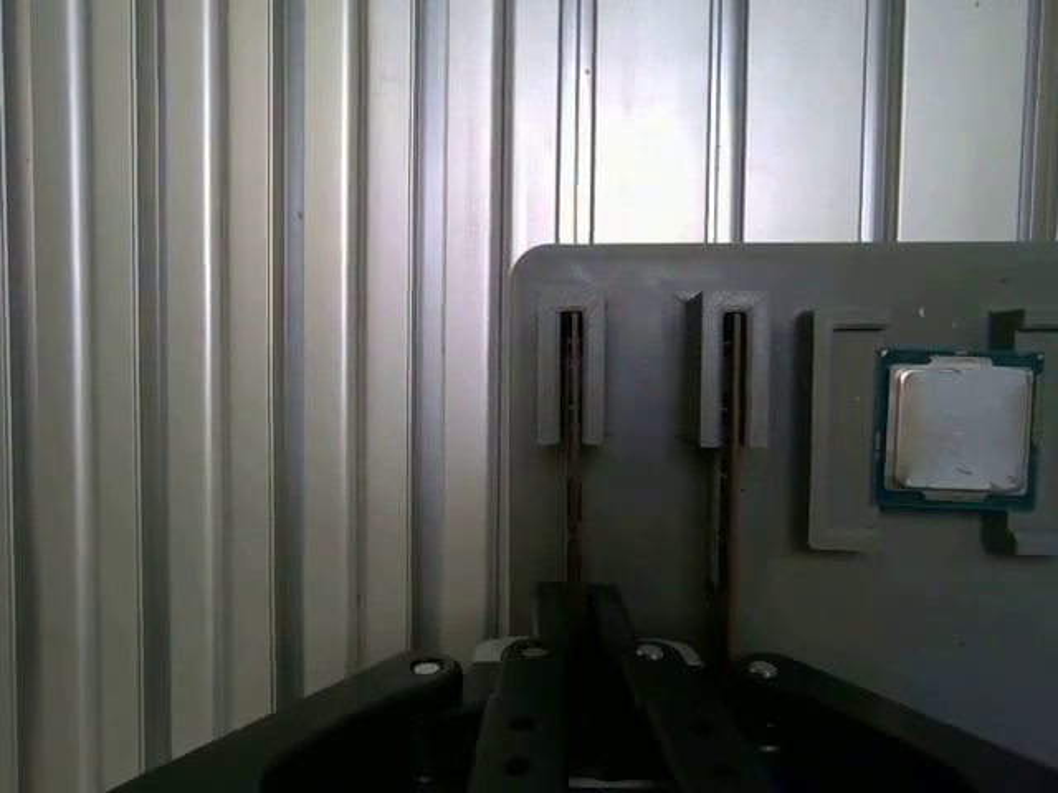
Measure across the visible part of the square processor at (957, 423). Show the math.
Physical size ~ 3.6 cm
Edge pixels: (955, 506), (960, 353)
Size in the image = sqrt((960 - 955)**2 + (506 - 353)**2) = 153 px
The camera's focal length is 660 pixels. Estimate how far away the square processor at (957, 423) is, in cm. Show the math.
Distance = focal length * physical size / size in the image = 660 * 3.6 / 153 = 15.5 cm
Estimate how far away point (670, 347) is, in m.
0.16
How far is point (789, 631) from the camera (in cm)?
16.6
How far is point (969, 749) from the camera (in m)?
0.08
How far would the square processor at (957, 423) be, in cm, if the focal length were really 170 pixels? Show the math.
Distance = focal length * physical size / size in the image = 170 * 3.6 / 153 = 4.0 cm
